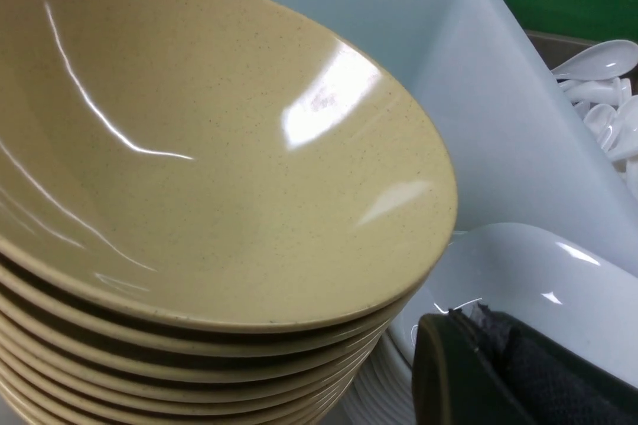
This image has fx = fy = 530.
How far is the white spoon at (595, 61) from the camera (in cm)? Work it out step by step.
True size ≈ 3.9 cm
Opposite edges: (591, 46), (600, 80)
Size in the image = √((600 - 591)² + (80 - 46)²) = 35 px
Depth = focal length · true size / size in the image = 530 · 3.9 / 35 = 59.1 cm
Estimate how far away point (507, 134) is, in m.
0.423
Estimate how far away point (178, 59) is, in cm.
29.9
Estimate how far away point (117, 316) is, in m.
0.154
